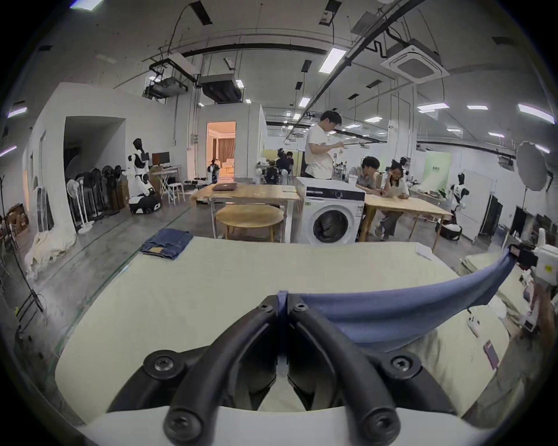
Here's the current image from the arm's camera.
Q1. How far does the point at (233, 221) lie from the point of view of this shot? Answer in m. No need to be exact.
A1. Maybe 1.58 meters.

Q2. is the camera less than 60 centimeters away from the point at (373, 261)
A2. no

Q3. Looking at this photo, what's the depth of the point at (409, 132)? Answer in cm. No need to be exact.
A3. 449 centimeters or so.

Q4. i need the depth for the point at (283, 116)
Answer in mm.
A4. Roughly 7497 millimeters.

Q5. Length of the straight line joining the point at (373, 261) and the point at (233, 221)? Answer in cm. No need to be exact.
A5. About 125 centimeters apart.

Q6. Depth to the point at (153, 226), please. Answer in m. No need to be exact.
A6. I'd estimate 2.22 meters.

